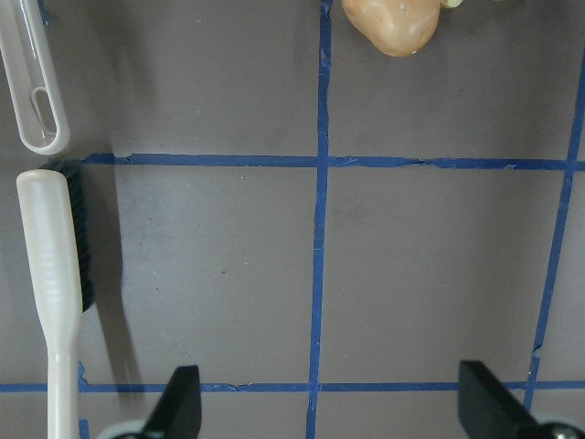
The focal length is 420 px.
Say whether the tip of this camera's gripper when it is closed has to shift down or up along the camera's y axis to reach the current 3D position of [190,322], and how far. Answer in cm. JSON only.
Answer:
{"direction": "down", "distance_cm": 4.7}

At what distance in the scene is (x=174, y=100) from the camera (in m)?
0.377

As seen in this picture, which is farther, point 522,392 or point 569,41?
point 522,392

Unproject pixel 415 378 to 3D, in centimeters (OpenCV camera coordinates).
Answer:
(12.6, 17.4, 45.4)

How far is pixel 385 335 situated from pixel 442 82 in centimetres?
25.4

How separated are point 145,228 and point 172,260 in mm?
40

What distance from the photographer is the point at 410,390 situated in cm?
45.8

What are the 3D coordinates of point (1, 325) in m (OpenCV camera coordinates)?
(-0.300, 0.110, 0.425)

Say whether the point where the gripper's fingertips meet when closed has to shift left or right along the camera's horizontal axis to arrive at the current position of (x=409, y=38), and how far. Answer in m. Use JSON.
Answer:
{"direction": "right", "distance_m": 0.075}

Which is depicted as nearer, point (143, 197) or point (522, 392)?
point (143, 197)

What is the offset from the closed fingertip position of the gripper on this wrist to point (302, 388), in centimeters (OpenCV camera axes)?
(-0.6, 12.4, 29.3)

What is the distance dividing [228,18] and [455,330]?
37.4 centimetres

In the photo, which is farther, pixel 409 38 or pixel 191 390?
pixel 409 38

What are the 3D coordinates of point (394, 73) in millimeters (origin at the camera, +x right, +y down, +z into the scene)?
(86, -128, 378)

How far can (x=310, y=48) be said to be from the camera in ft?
1.214

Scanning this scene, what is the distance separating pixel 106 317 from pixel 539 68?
47.6 centimetres

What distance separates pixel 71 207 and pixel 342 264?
0.262 meters

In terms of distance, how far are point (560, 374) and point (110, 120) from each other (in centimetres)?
53.1

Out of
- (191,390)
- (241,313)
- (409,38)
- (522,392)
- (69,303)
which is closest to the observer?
(191,390)

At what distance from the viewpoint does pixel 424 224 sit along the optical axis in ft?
1.354

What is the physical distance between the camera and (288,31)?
14.40 inches

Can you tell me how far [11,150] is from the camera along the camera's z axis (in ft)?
1.259

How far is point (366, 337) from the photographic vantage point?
1.444 feet

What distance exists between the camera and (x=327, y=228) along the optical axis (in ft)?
1.345

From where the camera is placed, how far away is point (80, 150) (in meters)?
0.385

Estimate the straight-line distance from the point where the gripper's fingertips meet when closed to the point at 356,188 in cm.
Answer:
26.1

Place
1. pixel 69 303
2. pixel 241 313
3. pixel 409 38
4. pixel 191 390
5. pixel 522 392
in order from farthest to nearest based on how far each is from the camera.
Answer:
1. pixel 522 392
2. pixel 241 313
3. pixel 69 303
4. pixel 409 38
5. pixel 191 390
